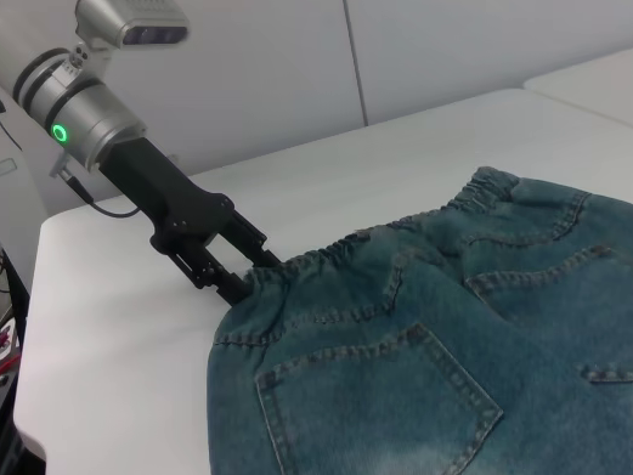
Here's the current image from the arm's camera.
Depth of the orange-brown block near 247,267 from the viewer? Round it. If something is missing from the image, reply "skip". skip
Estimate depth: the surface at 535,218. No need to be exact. 578 mm
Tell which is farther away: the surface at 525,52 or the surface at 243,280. the surface at 525,52
